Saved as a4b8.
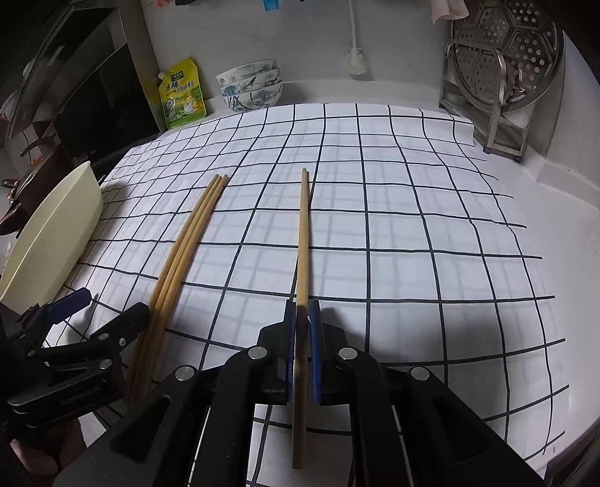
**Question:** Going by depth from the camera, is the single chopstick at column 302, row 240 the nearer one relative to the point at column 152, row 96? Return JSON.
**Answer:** {"estimate": true}

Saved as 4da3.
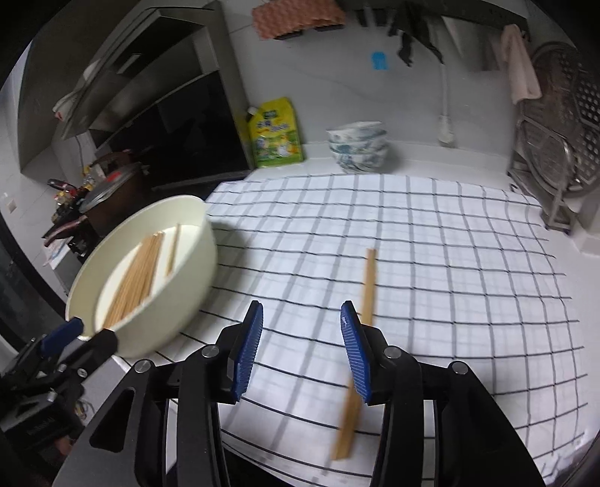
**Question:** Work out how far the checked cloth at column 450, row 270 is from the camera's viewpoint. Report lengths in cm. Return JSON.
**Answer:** {"estimate_cm": 23.6}

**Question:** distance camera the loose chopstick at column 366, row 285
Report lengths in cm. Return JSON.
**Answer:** {"estimate_cm": 24.6}

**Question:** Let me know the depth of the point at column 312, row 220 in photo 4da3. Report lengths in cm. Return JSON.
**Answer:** {"estimate_cm": 35.2}

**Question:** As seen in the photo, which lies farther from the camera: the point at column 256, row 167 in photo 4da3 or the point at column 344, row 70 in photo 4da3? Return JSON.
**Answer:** {"estimate": "point at column 256, row 167 in photo 4da3"}

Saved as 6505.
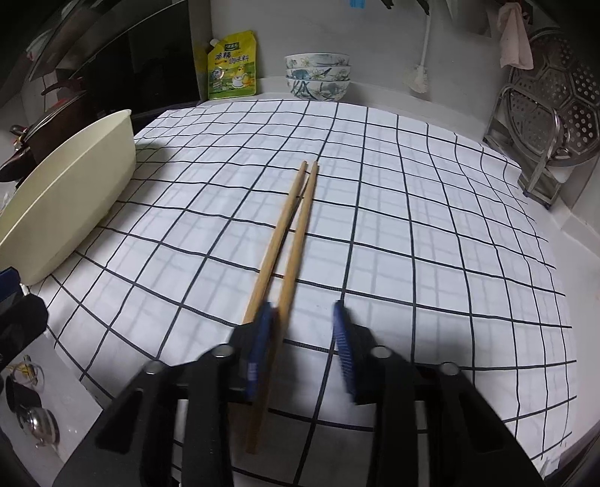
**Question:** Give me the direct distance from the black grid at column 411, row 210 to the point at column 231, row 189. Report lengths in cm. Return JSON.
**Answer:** {"estimate_cm": 16.2}

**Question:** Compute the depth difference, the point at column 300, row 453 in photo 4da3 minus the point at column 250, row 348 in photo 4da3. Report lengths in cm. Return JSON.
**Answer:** {"estimate_cm": 5.1}

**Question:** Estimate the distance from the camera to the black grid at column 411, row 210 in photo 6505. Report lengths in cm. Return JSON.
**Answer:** {"estimate_cm": 18.4}

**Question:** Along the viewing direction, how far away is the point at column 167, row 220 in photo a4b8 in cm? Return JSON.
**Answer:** {"estimate_cm": 20.9}

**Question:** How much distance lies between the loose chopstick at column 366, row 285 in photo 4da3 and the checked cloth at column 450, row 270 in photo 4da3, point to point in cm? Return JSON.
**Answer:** {"estimate_cm": 11.0}

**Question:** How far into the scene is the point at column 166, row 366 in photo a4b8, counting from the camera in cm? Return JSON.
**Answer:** {"estimate_cm": 11.9}

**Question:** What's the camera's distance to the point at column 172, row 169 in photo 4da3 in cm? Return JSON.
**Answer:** {"estimate_cm": 63.8}

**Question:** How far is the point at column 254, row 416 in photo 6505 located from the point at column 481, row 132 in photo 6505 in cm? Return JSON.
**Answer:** {"estimate_cm": 62.0}

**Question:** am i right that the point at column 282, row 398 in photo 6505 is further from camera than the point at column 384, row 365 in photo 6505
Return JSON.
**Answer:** {"estimate": true}

